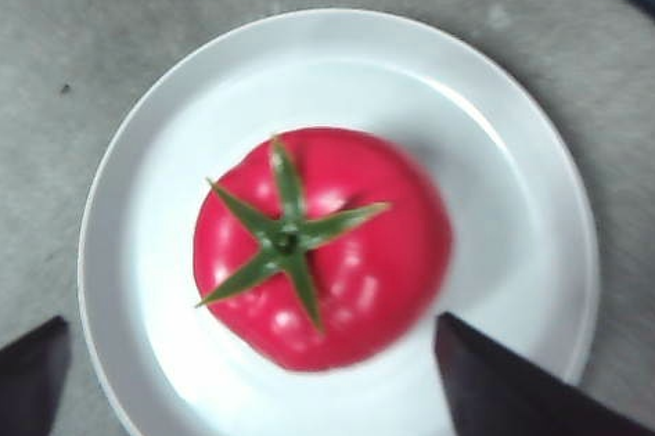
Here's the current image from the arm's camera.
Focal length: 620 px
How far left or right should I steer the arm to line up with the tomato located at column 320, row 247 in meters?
right by 0.02

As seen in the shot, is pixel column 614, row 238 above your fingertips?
yes

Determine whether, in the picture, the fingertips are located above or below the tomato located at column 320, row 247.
below

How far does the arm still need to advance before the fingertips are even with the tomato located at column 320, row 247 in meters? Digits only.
0.06

